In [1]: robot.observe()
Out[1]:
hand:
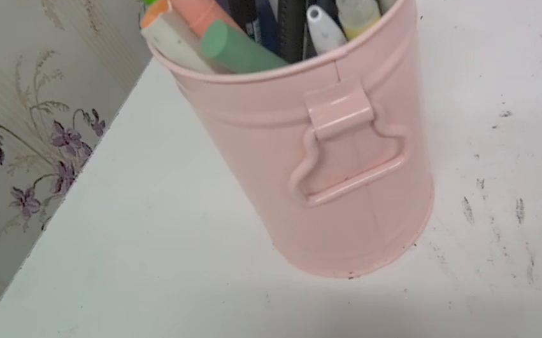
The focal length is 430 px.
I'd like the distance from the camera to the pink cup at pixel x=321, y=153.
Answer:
13.9 cm
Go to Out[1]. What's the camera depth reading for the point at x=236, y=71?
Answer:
12.7 cm
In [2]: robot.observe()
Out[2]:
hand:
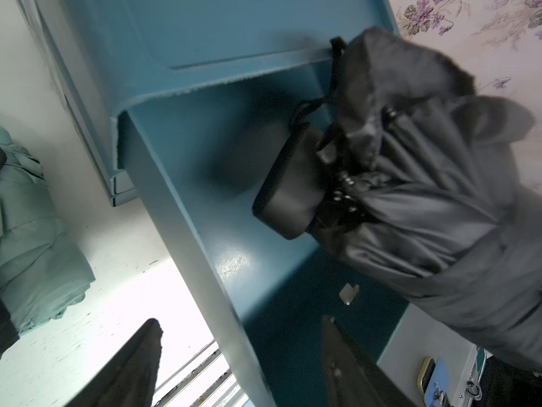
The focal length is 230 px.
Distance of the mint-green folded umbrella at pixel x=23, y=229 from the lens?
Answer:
15.5 cm
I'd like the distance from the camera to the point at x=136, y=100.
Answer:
6.5 cm
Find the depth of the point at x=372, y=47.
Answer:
9.5 cm
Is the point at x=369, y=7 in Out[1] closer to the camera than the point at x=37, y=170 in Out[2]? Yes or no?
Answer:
yes
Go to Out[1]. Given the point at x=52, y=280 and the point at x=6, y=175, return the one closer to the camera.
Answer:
the point at x=52, y=280
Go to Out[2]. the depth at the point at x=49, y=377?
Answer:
19.0 cm
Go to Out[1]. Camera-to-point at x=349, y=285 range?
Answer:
20.0 cm
